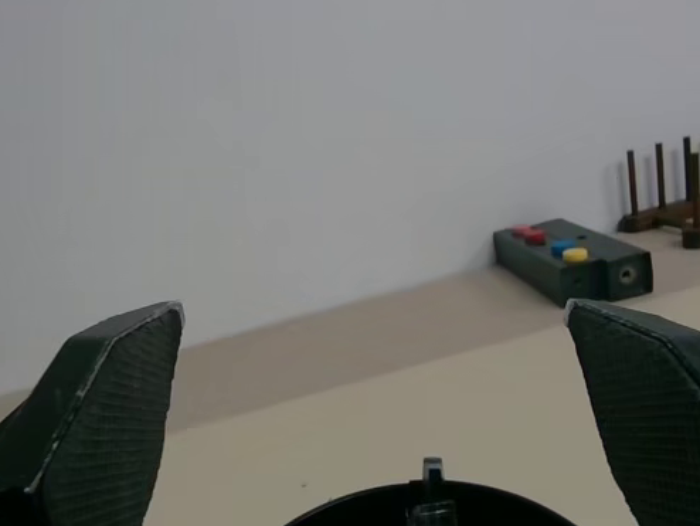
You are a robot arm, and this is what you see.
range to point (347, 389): 437 millimeters
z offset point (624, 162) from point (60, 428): 606 millimeters
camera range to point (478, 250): 655 millimeters
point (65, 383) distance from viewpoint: 66 millimeters
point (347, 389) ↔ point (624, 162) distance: 451 millimeters
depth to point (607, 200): 672 millimeters
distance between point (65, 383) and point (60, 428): 8 millimeters
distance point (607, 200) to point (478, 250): 168 millimeters
